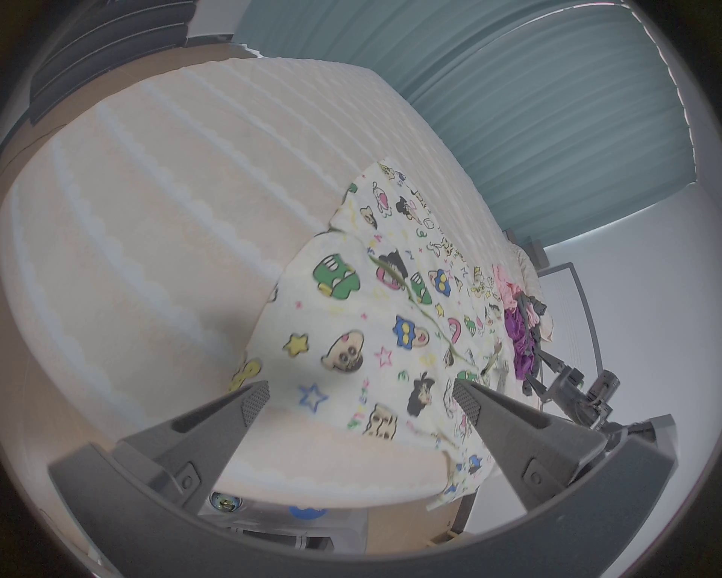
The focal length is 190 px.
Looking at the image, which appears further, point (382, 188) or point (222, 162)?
point (382, 188)

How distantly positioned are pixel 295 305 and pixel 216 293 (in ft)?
0.211

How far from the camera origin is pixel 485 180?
49.56 inches

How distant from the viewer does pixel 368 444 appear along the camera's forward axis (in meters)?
0.165

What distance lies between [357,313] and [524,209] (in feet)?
6.344

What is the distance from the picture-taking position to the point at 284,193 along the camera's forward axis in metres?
0.193

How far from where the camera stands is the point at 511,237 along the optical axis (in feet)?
4.790

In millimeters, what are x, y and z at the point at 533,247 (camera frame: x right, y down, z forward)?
(1637, -397, 1441)

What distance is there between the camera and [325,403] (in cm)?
15.1

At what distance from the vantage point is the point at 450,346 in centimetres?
29.9

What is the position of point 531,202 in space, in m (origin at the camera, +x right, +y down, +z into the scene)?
(1.444, -0.726, 1.219)

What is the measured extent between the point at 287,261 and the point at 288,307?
0.150ft

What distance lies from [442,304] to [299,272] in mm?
246

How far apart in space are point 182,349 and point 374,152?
16.76 inches

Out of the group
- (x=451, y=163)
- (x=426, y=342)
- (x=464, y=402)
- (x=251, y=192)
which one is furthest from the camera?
(x=451, y=163)

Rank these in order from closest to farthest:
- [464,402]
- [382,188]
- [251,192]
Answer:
[464,402]
[251,192]
[382,188]

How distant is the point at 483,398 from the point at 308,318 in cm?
13.8

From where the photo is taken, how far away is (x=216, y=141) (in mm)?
154

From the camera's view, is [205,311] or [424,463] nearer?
[205,311]

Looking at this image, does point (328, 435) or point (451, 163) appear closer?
point (328, 435)

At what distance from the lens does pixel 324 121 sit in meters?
0.280

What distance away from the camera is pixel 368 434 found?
0.168 metres

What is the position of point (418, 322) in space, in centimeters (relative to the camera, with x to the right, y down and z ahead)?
(8.0, 4.5, 26.0)
